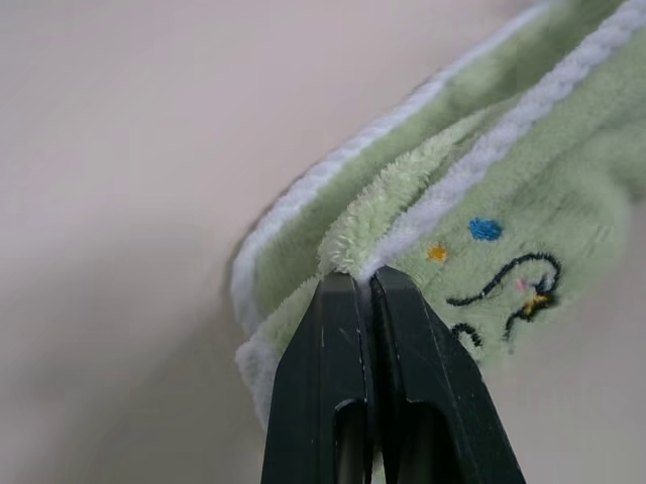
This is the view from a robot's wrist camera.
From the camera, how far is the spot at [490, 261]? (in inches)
I'd estimate 4.3 inches.
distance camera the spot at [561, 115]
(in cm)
It's about 11.3 centimetres away.
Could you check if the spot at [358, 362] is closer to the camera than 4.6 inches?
yes
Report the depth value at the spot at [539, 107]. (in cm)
Approximately 11.2 centimetres.
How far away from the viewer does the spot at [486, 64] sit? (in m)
It's about 0.160 metres away.
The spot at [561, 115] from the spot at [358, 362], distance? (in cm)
Looks like 9.7 centimetres.
